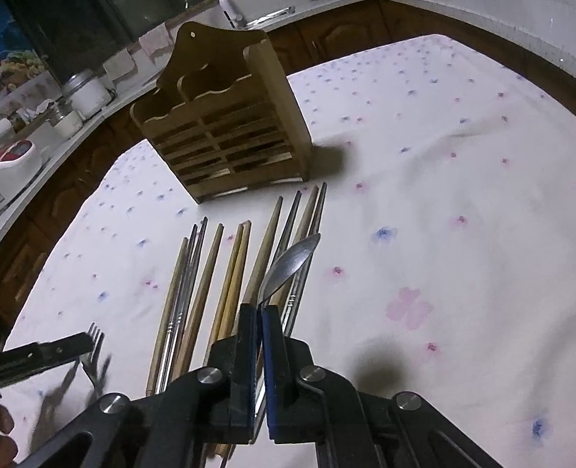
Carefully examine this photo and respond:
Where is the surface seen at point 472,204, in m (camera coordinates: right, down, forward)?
(0.139, -0.022, 0.205)

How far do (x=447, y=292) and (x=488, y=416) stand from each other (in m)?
0.080

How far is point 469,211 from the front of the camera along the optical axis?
20.2 cm

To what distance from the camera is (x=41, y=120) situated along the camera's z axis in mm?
1424

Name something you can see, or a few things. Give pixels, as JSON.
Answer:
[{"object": "spoon", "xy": [289, 264]}]

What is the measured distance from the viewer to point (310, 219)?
265 millimetres

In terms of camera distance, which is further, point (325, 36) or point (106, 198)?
point (325, 36)

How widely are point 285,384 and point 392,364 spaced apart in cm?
10.4

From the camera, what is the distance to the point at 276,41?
1.125 metres

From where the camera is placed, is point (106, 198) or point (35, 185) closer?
point (106, 198)

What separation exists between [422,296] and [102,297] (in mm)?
317

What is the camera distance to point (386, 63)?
45.1cm

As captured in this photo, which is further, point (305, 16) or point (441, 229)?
point (305, 16)

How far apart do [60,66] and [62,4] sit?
52.5 cm

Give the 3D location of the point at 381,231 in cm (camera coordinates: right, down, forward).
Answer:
(6.9, -0.2, 22.6)

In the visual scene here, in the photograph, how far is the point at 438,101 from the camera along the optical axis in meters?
0.311

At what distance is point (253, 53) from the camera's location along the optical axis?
227 mm

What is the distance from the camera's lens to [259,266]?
0.815 feet
